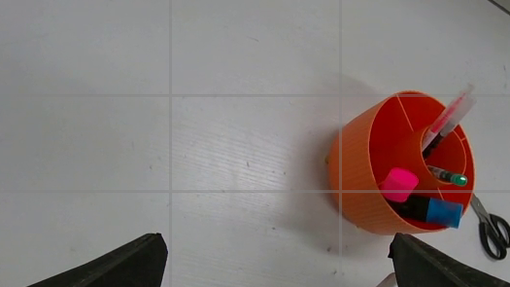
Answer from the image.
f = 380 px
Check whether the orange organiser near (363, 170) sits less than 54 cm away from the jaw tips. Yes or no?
Yes.
